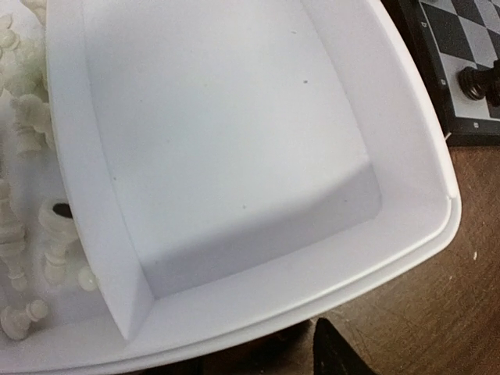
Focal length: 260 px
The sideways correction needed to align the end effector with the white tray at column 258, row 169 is 0.1 cm left.
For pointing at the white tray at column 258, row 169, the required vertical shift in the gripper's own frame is up.
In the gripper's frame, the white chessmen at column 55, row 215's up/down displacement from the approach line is 4.8 cm up.
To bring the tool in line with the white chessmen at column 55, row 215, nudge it left.
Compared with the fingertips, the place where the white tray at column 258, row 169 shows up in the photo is higher.
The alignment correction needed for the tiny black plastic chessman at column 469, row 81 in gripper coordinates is 9.9 cm right and 9.9 cm up.
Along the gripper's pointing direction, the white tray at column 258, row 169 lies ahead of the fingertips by 2.7 cm.
